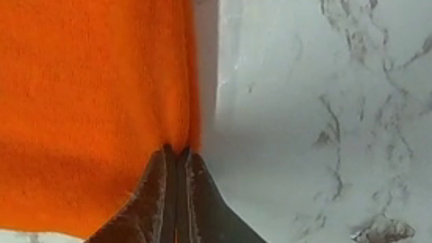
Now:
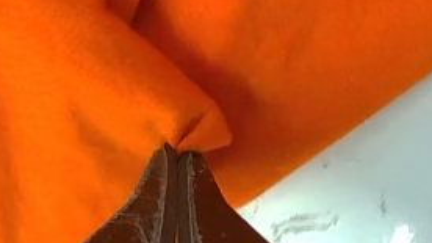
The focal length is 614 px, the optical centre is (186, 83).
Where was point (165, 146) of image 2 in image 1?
moved
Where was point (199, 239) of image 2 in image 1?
on the gripper
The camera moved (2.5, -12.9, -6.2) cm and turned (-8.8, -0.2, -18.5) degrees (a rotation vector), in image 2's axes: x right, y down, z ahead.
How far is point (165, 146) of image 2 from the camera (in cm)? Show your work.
Same point in image 1: it moved, so can't triangulate
Depth ≈ 14.4 cm
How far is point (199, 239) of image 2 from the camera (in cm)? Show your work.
Same point in image 1: it moves with the camera, so can't triangulate
Depth ≈ 9.2 cm
